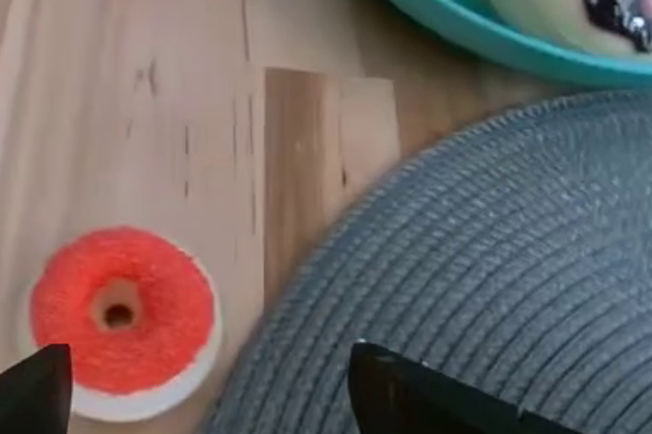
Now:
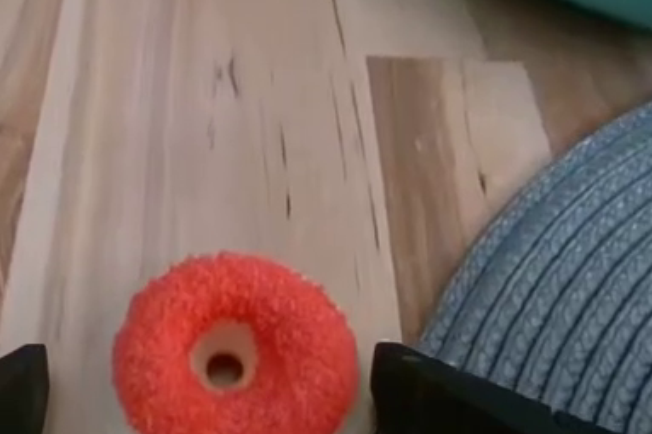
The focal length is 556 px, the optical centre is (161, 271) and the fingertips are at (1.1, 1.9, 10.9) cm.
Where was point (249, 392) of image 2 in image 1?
[129, 332]
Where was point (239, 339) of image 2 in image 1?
[128, 293]
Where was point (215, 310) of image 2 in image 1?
[109, 271]
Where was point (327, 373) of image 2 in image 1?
[187, 320]
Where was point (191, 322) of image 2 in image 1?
[91, 279]
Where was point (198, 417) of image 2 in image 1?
[89, 349]
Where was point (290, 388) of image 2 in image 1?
[157, 330]
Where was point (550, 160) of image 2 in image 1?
[398, 164]
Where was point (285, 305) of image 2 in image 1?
[160, 270]
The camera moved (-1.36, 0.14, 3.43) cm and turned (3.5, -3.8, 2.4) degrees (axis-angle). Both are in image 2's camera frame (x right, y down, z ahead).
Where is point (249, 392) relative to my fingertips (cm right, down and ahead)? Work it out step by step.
Same point in image 1: (129, 332)
Lens distortion: small
Corrected for the turn = (129, 332) rotated by (-3.5, 3.8, -2.4) degrees = (169, 367)
Disparity in x = 169 - 249 = -80 px
Pixels from centre = 169 - 161 = 8 px
Depth = (focal length · move right - pixels from centre · move ahead) / disparity = (556 · (-1.36) - 8 · 3.43) / (-80) = (-756.16 - 27.44) / (-80) = -783.6 / (-80) = 9.8 cm
Right of the camera = (x - centre x) · depth / focal length = (249 - 161) · 9.8 / 556 = 1.6 cm
Down from the camera = (y - centre y) · depth / focal length = (392 - 271) · 9.8 / 556 = 2.1 cm
From the fingertips = (right, down, depth) - fingertips = (1.6, 2.1, 9.8) - (1.1, 1.9, 10.9) = (0.5, 0.2, -1.1) cm
Between the fingers? yes
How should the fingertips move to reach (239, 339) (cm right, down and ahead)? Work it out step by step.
Same point in image 1: (128, 293)
Lens distortion: small
Corrected for the turn = (128, 293) rotated by (-3.5, 3.8, -2.4) degrees = (167, 328)
Disparity in x = 167 - 239 = -72 px
Pixels from centre = 167 - 161 = 6 px
Depth = (focal length · move right - pixels from centre · move ahead) / disparity = (556 · (-1.36) - 6 · 3.43) / (-72) = (-756.16 - 20.58) / (-72) = -776.74 / (-72) = 10.8 cm
Right of the camera = (x - centre x) · depth / focal length = (239 - 161) · 10.8 / 556 = 1.5 cm
Down from the camera = (y - centre y) · depth / focal length = (339 - 271) · 10.8 / 556 = 1.3 cm
From the fingertips = (right, down, depth) - fingertips = (1.5, 1.3, 10.8) - (1.1, 1.9, 10.9) = (0.4, -0.6, -0.1) cm
Between the fingers? yes
